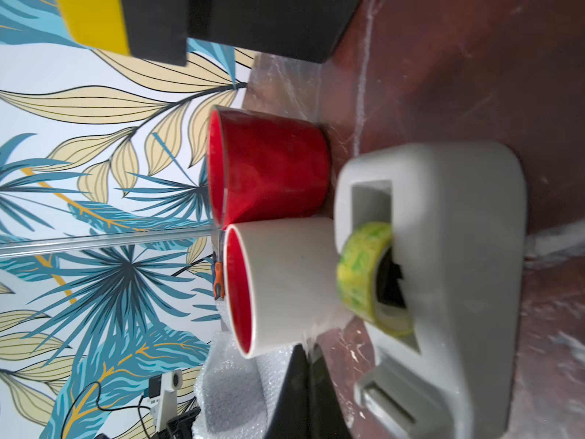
Depth comparison of point (443,287) and point (299,265): the farther is point (299,265).
Point (100,187) appears at a camera distance of 24.2 in.
Of point (159,415) and the grey tape dispenser at (453,265), the more remote from the camera is point (159,415).
The depth of the green tape roll at (363,273) is 3.4 in.
